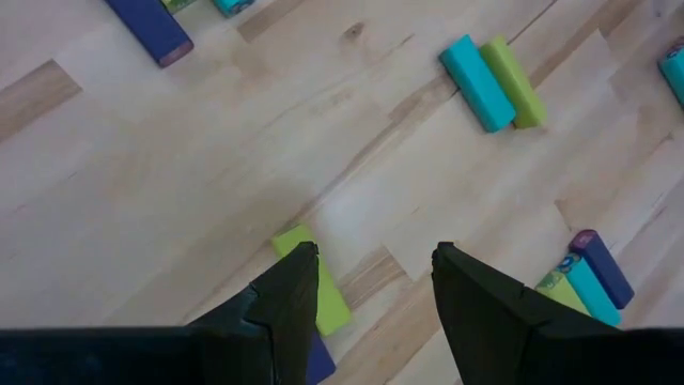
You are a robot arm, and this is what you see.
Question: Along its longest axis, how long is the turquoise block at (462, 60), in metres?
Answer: About 0.074 m.

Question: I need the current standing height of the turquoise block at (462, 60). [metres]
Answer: It stands 0.016 m high.

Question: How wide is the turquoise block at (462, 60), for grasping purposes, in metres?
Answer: My estimate is 0.026 m.

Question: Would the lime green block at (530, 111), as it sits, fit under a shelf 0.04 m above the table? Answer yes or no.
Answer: yes

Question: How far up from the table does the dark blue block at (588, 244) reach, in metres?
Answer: It's 0.015 m tall.

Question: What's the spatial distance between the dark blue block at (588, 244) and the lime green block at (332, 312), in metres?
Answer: Estimated: 0.231 m.

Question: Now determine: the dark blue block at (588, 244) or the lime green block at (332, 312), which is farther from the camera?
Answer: The dark blue block lies farther out.

